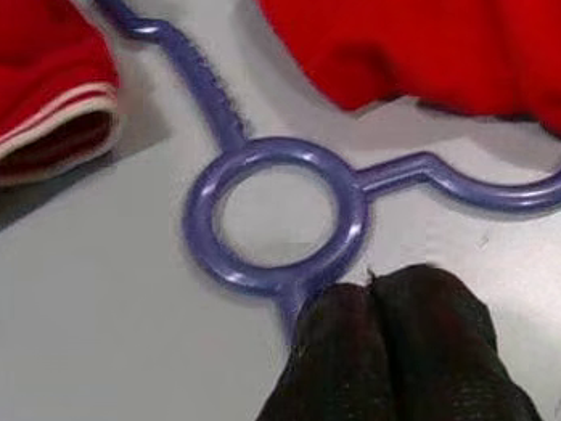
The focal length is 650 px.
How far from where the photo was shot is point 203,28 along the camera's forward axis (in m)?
0.203

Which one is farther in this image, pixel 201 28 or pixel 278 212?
pixel 201 28

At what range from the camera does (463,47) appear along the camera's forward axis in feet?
0.521

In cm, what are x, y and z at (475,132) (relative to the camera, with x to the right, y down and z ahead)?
(5.2, -2.1, 17.1)

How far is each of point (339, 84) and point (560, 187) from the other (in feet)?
0.198

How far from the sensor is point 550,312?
0.138 m

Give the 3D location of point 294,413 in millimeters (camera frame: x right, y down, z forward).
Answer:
(2, 21, 65)

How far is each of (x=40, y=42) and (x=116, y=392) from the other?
91mm

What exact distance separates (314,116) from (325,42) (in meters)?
0.024

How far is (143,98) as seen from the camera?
186mm

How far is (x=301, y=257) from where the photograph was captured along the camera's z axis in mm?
153

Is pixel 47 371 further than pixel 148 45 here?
No

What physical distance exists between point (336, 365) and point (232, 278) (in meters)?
0.081

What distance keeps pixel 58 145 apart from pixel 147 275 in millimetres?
40

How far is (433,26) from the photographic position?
0.159 meters

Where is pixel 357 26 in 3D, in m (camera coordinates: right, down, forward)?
(0.019, -0.045, 0.160)

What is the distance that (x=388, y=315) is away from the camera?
0.281 feet

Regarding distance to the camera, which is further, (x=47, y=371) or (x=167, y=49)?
(x=167, y=49)

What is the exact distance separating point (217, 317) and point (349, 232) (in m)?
0.036

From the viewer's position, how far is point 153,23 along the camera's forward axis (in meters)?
0.197

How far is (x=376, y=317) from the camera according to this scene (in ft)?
0.276
